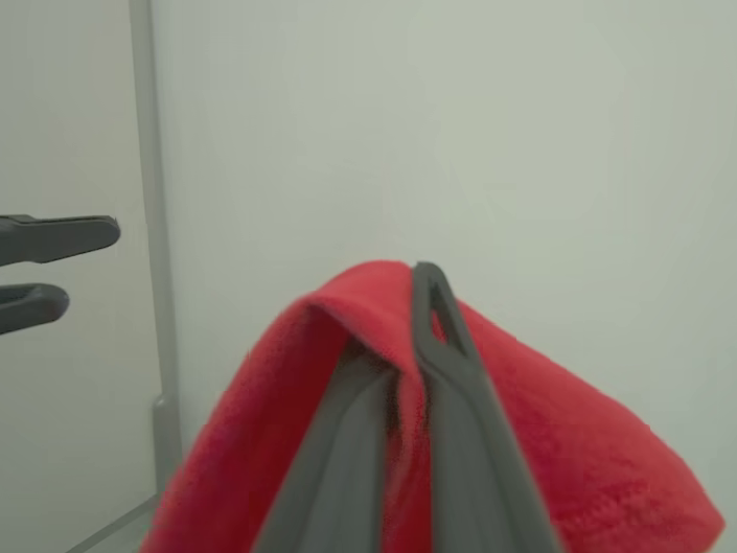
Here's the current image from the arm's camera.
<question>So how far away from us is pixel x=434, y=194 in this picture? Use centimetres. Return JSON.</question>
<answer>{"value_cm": 53.4}</answer>
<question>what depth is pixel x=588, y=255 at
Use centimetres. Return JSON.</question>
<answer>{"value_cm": 47.0}</answer>
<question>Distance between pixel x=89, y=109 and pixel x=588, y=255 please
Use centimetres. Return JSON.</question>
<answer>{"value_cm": 62.2}</answer>
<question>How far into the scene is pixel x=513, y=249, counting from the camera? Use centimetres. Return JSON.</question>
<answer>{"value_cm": 50.4}</answer>
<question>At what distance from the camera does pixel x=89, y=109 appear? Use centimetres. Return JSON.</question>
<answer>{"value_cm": 65.8}</answer>
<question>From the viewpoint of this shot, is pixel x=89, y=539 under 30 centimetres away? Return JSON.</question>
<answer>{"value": false}</answer>
